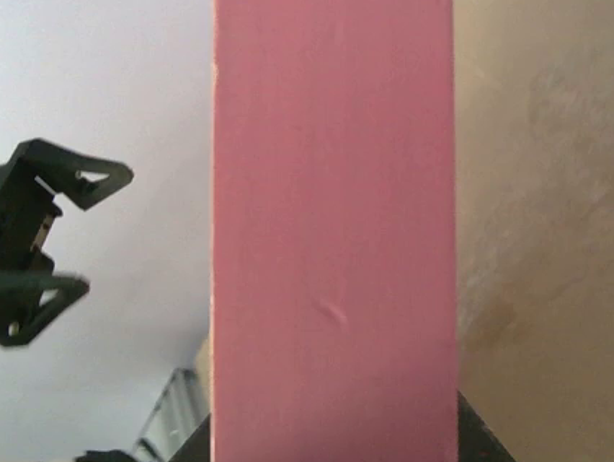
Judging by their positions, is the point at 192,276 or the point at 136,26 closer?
the point at 136,26

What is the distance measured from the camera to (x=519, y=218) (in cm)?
44.1

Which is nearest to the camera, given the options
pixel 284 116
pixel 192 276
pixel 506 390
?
pixel 284 116

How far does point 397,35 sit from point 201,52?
0.857 m

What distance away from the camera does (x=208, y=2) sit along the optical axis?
84.6 cm

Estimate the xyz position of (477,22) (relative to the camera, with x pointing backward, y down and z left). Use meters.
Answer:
(-0.615, -0.236, -0.193)

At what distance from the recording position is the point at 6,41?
2.542ft

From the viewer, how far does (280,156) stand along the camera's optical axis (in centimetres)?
6.1

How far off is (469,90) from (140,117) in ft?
1.668

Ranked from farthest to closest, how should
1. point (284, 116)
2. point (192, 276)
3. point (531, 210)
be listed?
point (192, 276) → point (531, 210) → point (284, 116)

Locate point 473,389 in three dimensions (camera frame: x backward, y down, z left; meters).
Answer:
(-0.414, 0.116, -0.122)

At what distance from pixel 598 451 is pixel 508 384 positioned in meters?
0.081

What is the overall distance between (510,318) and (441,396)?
0.375 m

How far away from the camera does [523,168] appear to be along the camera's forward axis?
458 millimetres

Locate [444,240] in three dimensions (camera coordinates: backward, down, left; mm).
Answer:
(-62, 1, -15)

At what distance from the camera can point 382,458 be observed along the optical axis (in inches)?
2.44

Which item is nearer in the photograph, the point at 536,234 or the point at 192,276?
the point at 536,234

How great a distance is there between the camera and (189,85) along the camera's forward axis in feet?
2.854

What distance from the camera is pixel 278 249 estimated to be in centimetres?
6.1

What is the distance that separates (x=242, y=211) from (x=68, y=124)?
2.803 feet

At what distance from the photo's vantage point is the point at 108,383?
0.958 meters

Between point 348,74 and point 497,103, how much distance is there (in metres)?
0.507

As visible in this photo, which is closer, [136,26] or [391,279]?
[391,279]
